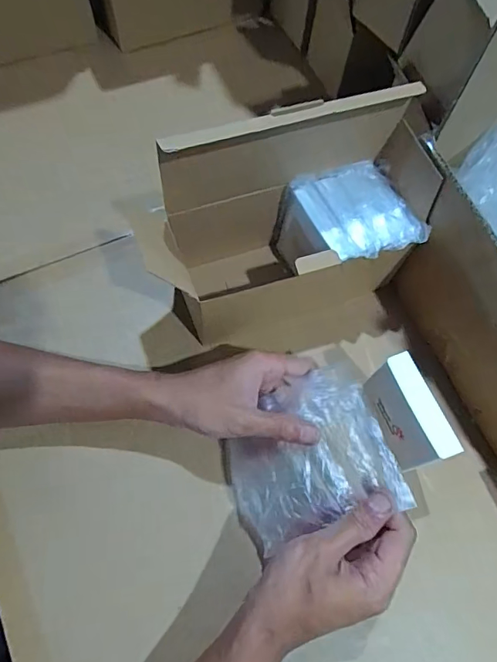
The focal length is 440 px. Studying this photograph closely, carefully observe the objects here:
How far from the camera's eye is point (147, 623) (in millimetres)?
347

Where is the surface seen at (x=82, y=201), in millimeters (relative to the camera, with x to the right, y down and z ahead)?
(-188, -147, 501)

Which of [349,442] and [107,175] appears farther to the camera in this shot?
[107,175]

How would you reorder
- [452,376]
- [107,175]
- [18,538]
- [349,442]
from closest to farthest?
[349,442], [18,538], [452,376], [107,175]

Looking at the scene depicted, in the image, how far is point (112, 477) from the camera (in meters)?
0.39

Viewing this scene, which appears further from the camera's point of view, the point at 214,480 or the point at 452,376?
the point at 452,376

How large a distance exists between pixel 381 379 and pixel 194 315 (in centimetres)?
18.7

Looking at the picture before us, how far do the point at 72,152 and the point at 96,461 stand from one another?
364 mm

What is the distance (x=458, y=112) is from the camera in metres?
0.34

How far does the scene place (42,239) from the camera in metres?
0.48

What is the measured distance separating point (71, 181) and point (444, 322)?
43.6 cm

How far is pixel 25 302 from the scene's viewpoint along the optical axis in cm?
44.1

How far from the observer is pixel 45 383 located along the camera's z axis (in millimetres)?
359

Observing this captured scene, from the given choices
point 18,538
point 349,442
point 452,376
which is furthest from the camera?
point 452,376

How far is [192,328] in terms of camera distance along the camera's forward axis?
443 mm

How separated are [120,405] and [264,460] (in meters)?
0.12

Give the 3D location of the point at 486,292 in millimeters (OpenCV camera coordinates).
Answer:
(205, -34, 381)

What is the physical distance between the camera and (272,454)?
1.159ft

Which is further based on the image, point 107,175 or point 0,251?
point 107,175

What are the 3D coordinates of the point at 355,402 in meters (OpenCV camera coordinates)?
(0.082, 0.055, 0.341)

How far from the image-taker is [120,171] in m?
0.52

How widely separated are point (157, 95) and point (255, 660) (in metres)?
0.59
